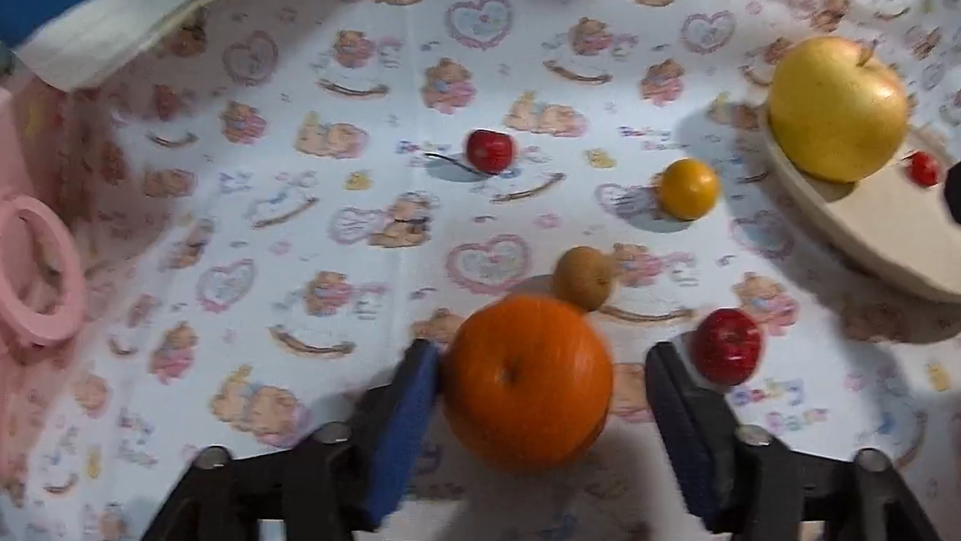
**Question:** After a left-right flip of the image, is the cherry at pixel (490,151) to the right or left of the red fruit at pixel (727,346)? Format: JSON
**Answer:** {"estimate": "right"}

**Question:** If you slide a sheet of paper down over the printed photo from its top edge, which of the red fruit at pixel (727,346) or the yellow tomato at pixel (688,189) gets hidden first? Format: JSON
**Answer:** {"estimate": "the yellow tomato"}

**Question:** Tap the cherry at pixel (490,151) on its right side, camera view. Does the cherry at pixel (490,151) end up farther or closer, relative to the red fruit at pixel (727,346)? Format: JSON
**Answer:** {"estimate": "farther"}

**Question:** To slide the yellow tomato at pixel (688,189) away from the orange at pixel (529,382), which way do I push it, right or left, from the camera's view? Format: JSON
**Answer:** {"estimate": "right"}

